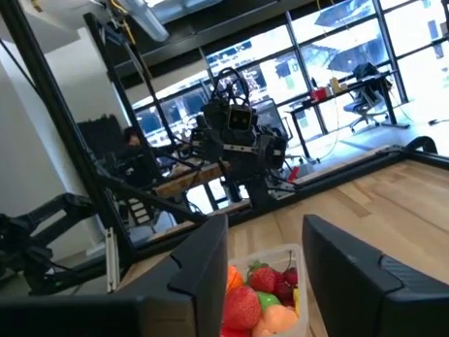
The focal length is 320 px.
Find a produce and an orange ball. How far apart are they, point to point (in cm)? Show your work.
Produce: pixel (242, 305), depth ≈ 32.4 cm
Orange ball: pixel (235, 277), depth ≈ 39.8 cm
Offset across the image ≈ 1.1 cm
Depth offset = 39.8 − 32.4 = 7.4 cm
Distance = √(offset across the image² + depth offset²) = √(1.1² + 7.4²) = 7.5 cm
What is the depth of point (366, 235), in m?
0.508
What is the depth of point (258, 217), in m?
0.762
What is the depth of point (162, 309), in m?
0.040
